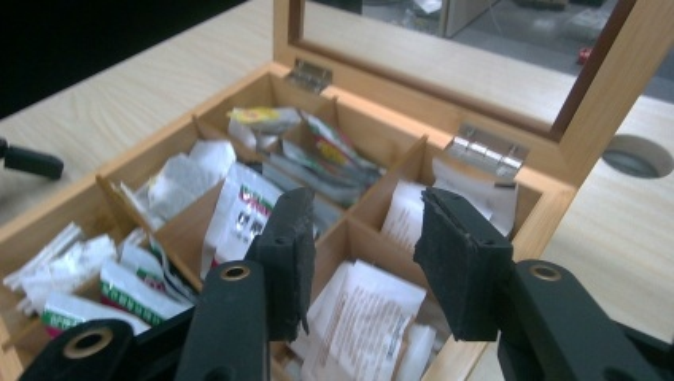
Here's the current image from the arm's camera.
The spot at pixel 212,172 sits 20.5 cm from the camera.
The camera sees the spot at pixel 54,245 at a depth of 18.5 cm.
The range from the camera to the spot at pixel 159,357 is 6.2 cm.
